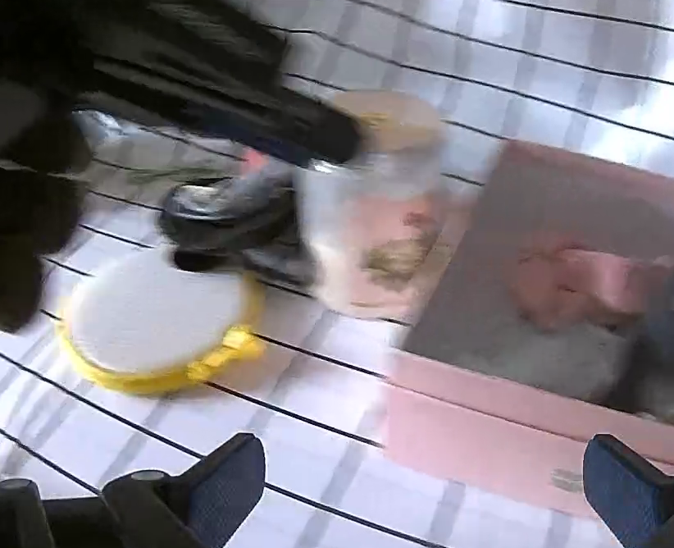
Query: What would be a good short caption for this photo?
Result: Pink box and jar on striped cloth
Query: Which of the point located at (x=160, y=332) and the pink box located at (x=496, y=431) is at the greater distance from the camera?
Result: The point located at (x=160, y=332).
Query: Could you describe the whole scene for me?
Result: Several items sit on a white cloth with dark lines and grey stripes, including an open pink box, a jar-like container and a round white object with a yellow rim. Dark gripper parts show at the edges of the view. The picture is quite blurry.
Query: What is the depth value of the jar located at (x=373, y=213)?
Result: ~28.1 cm.
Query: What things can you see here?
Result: I can see an open pink box, a jar-like container, a round white item with a yellow rim, a shiny black item, a striped cloth and dark gripper parts.
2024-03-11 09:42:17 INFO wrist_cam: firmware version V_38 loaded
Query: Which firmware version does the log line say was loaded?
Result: The log line says firmware version V_38 was loaded.
